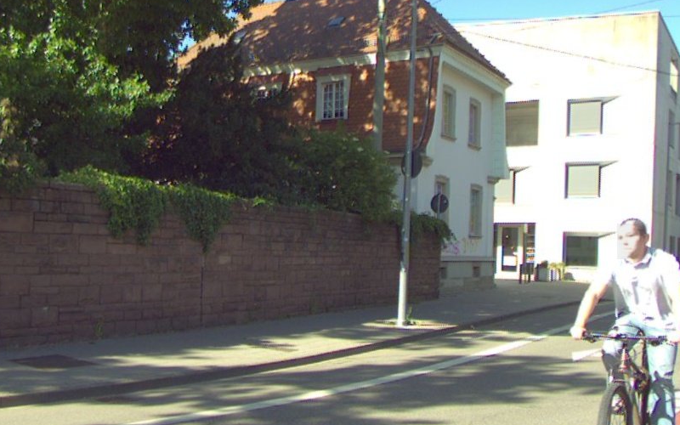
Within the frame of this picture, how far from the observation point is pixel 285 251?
18.3 metres

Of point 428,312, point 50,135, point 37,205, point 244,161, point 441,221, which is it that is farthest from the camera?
point 441,221

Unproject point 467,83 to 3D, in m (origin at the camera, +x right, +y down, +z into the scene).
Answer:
(4.37, -4.40, 32.24)

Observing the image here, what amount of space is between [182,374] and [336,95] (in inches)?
801

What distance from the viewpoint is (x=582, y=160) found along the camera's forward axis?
4914 centimetres

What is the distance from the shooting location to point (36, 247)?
468 inches

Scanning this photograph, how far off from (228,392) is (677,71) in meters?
51.3

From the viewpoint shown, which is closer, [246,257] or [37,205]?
[37,205]

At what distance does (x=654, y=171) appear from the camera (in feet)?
155

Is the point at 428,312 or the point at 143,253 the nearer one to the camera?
the point at 143,253

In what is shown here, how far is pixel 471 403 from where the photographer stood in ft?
31.4

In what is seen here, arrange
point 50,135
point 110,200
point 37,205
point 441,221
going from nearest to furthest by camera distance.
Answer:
point 37,205, point 110,200, point 50,135, point 441,221

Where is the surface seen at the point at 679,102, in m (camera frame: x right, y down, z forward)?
(18.81, -5.92, 53.64)

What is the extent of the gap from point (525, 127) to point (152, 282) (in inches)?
1547

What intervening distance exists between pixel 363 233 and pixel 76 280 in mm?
10465

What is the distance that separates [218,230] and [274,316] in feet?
9.13

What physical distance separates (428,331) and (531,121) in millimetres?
35051

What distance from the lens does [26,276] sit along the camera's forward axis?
11706mm

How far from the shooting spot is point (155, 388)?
389 inches

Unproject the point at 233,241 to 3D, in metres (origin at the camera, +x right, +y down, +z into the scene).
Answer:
(-2.07, 0.54, 16.35)

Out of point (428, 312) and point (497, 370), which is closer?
point (497, 370)

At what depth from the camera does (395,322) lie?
18.2m

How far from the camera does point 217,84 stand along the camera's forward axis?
20.5m
